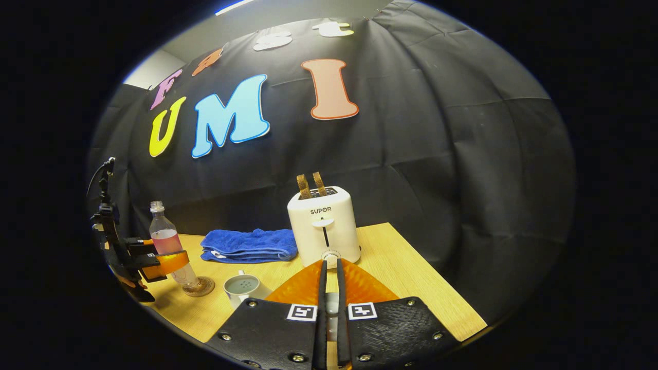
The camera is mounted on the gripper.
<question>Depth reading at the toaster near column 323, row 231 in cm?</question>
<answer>28.4 cm</answer>
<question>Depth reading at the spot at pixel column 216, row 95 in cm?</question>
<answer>45.2 cm</answer>
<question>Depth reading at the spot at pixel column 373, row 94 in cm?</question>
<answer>48.8 cm</answer>
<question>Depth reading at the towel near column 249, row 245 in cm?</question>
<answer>39.3 cm</answer>
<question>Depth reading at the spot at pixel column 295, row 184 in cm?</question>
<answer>51.1 cm</answer>
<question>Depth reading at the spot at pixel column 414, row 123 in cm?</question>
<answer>43.6 cm</answer>
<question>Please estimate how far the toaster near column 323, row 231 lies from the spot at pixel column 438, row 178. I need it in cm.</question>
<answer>37.9 cm</answer>
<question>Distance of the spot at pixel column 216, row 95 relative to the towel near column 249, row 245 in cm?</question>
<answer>66.8 cm</answer>
